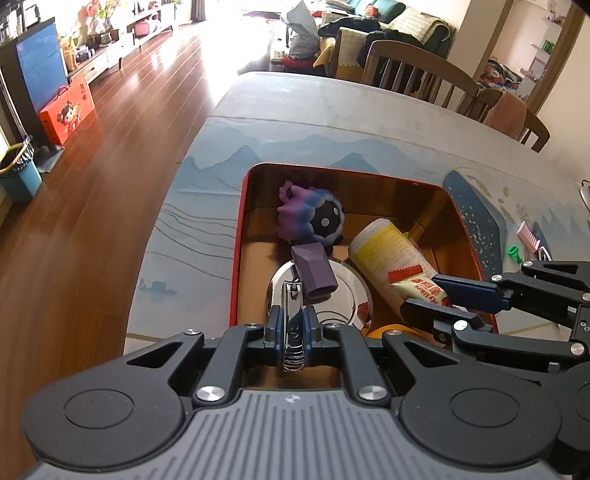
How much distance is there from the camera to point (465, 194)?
327mm

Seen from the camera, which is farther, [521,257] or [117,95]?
[117,95]

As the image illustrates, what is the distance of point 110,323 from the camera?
83.7 centimetres

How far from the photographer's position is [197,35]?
269.0 centimetres

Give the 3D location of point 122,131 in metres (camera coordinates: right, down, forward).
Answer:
(-1.095, -0.748, 1.437)

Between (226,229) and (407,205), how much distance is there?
0.17 m

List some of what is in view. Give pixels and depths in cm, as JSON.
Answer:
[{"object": "tin", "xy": [240, 236], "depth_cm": 16.6}, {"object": "mountain-print table", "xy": [295, 122], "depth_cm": 35.1}]

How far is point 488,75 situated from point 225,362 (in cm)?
381.2

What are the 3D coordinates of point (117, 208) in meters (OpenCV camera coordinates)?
(-0.820, -0.180, 1.114)

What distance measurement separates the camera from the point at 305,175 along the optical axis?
214 mm

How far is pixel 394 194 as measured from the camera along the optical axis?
23.2 centimetres

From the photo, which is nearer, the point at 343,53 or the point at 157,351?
the point at 157,351

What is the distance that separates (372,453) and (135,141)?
5.846ft

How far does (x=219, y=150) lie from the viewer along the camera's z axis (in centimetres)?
30.0

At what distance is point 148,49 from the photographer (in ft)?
7.65

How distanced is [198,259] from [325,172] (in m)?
0.13

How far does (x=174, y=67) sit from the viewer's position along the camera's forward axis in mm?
2041

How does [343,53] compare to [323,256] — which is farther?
[343,53]
